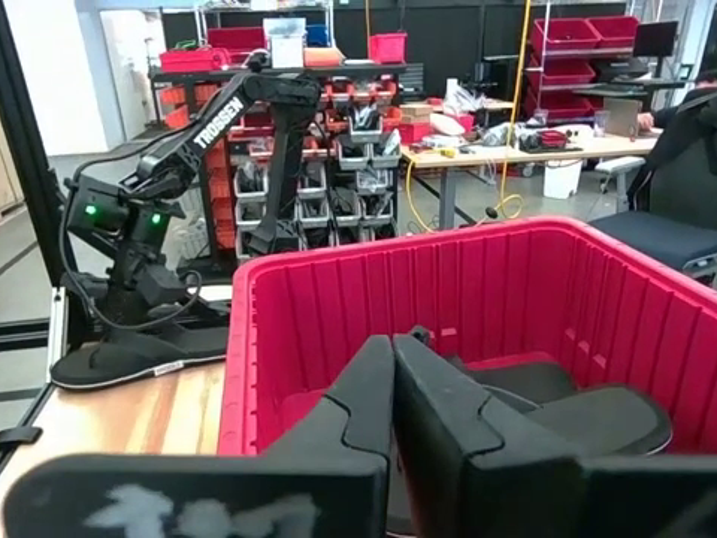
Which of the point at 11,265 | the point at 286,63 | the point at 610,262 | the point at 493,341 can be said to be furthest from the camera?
the point at 11,265

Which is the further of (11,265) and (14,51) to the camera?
(11,265)

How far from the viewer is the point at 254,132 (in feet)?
8.051

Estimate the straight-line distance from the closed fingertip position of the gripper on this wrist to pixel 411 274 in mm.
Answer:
531

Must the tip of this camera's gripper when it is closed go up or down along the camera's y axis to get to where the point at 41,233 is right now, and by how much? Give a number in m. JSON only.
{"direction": "up", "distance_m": 0.074}

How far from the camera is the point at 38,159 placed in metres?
0.696

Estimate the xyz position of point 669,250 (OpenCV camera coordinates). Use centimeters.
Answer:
(127.2, -7.6, 201.0)

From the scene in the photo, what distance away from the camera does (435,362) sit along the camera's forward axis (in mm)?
88

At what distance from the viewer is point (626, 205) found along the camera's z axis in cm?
254.3

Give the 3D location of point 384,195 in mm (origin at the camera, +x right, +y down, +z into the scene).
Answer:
(133, -386, 2538)

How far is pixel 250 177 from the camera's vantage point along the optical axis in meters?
2.465

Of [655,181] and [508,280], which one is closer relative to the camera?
[508,280]

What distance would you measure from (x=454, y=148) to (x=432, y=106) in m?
0.473

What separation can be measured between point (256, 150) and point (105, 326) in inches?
72.85

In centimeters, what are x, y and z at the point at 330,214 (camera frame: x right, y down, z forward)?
(-14.8, -28.5, 253.2)

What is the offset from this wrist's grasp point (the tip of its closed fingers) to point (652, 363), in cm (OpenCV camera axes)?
(29.6, 7.9, 39.7)

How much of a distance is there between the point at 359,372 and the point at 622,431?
427 millimetres

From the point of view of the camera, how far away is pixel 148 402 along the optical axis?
0.665m

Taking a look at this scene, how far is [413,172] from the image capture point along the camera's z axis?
257.6 cm

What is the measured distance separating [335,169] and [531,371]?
2.018 m

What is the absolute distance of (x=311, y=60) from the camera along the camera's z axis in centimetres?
221.6

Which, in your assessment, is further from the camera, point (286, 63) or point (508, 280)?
point (286, 63)

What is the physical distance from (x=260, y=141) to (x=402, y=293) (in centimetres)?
201.0

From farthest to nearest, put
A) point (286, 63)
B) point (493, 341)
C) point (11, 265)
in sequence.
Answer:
point (11, 265)
point (286, 63)
point (493, 341)

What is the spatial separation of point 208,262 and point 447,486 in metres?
3.064

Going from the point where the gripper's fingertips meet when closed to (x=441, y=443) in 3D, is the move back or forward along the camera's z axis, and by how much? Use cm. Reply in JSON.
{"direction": "back", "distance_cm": 4.1}

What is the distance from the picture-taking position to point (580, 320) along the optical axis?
2.044 feet
